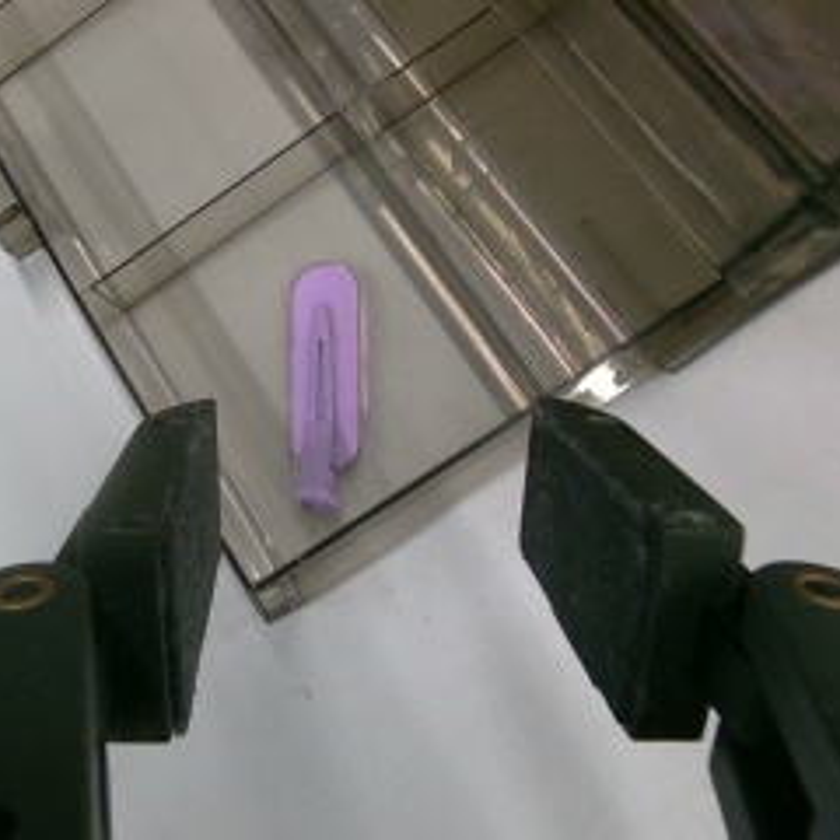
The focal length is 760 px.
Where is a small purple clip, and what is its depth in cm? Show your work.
Pixel: (327, 372)
Endpoints: (323, 264), (332, 512)
Apparent span = √((332 − 323)² + (512 − 264)²) = 248 px
Actual span ≈ 5.4 cm
Depth = focal length × actual span / apparent span = 760 × 5.4 / 248 = 16.5 cm
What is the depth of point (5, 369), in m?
0.180
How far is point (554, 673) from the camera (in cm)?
15.2
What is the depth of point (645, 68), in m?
0.167
